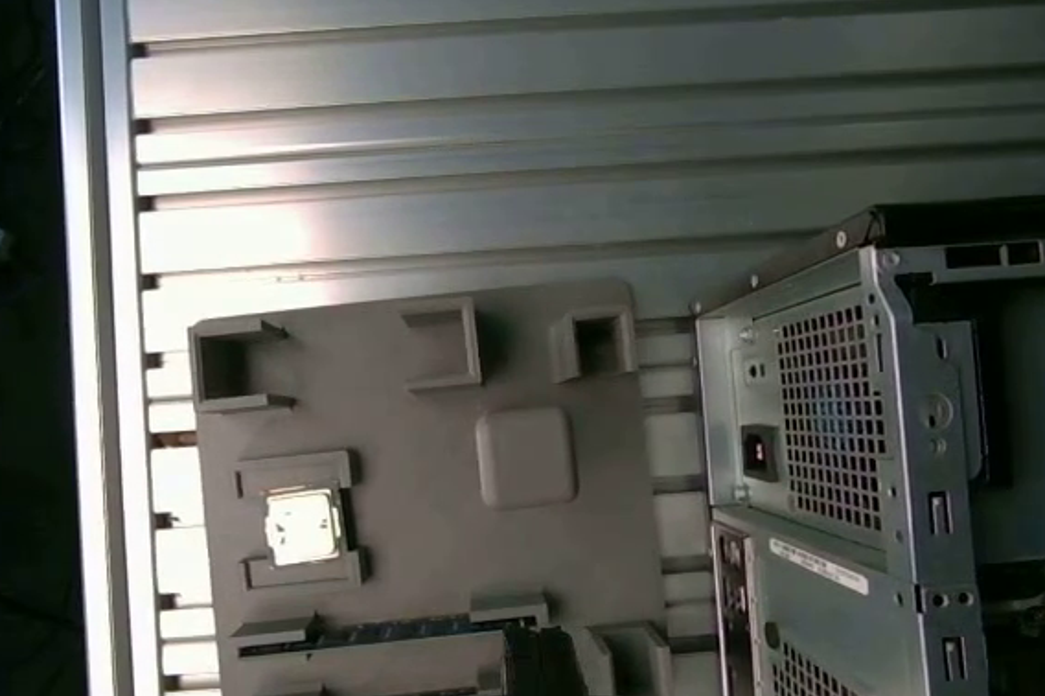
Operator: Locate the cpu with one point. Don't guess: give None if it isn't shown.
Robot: <302, 525>
